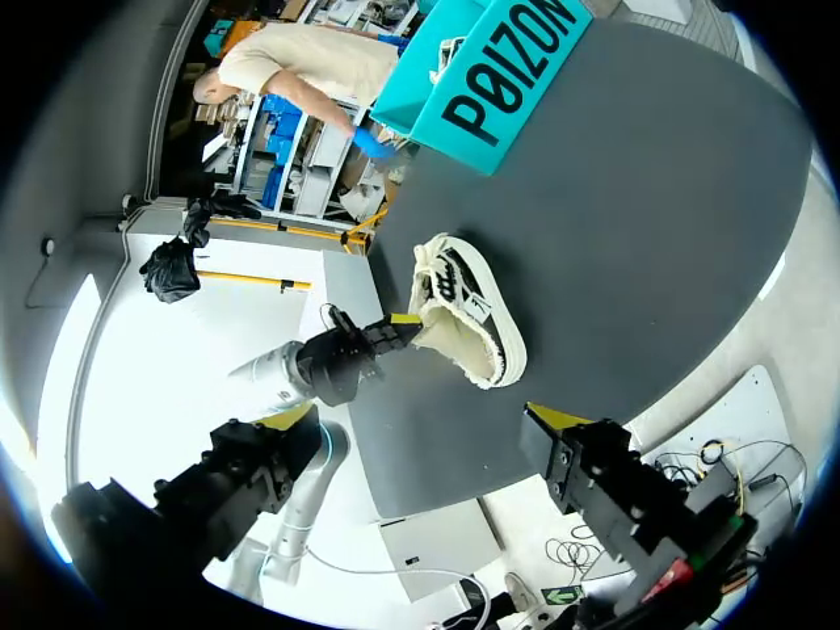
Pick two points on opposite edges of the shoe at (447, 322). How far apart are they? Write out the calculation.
Actual size ≈ 12.4 cm
Edge pixels: (417, 336), (501, 297)
Size in the image = sqrt((501 - 417)^2 + (336 - 297)^2) = 93 px
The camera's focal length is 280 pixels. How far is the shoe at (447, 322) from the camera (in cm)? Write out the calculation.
Distance from the camera = focal length * actual size / size in the image = 280 * 12.4 / 93 = 37.3 cm
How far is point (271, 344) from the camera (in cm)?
172.5
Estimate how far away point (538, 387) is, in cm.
30.6
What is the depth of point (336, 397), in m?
0.318
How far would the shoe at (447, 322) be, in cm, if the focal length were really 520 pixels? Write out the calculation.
Distance from the camera = focal length * actual size / size in the image = 520 * 12.4 / 93 = 69.3 cm
